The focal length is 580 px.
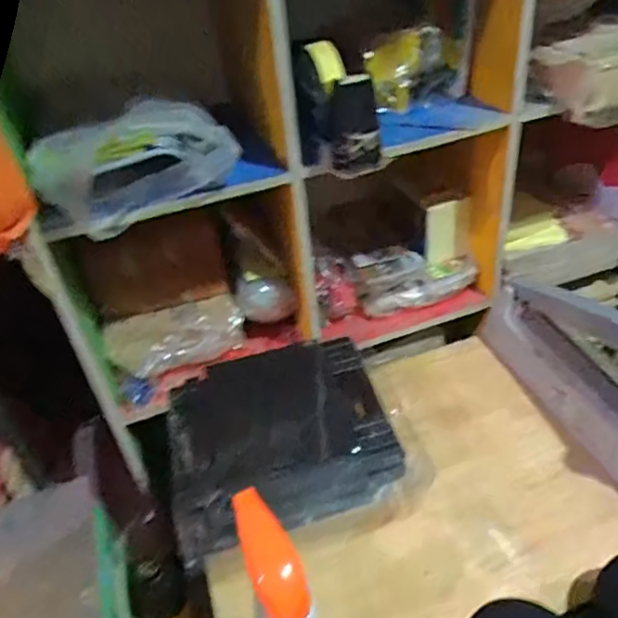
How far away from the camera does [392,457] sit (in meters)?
0.637

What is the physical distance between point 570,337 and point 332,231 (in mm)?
479

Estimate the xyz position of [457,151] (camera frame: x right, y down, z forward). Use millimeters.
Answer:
(210, -222, 818)

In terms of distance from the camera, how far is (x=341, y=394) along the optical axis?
74.9cm

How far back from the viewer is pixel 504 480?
2.359 ft

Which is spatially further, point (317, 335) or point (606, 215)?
point (606, 215)

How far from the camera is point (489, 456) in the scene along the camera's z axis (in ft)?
2.445

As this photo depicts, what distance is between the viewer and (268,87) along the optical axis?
2.110 ft

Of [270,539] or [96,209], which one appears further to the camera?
[96,209]

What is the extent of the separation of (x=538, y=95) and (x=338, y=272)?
362mm

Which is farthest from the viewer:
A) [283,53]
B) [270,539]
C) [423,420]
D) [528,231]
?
[528,231]

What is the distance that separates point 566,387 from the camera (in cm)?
75.2

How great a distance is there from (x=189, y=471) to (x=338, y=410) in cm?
19.9

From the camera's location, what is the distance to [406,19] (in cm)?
90.0

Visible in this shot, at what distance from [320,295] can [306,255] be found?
0.520 feet

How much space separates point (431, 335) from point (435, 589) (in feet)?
1.338

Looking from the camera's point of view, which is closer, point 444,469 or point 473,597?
point 473,597

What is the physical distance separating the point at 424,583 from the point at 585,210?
0.658m

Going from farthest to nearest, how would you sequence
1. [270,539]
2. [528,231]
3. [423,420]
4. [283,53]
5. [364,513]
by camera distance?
[528,231], [423,420], [364,513], [283,53], [270,539]

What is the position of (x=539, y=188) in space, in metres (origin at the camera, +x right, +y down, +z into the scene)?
(0.465, -0.243, 1.171)

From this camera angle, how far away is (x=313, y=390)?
757 mm

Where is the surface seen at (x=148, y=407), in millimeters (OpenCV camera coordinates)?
(-229, 140, 824)

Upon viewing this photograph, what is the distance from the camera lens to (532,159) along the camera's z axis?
1.083 m
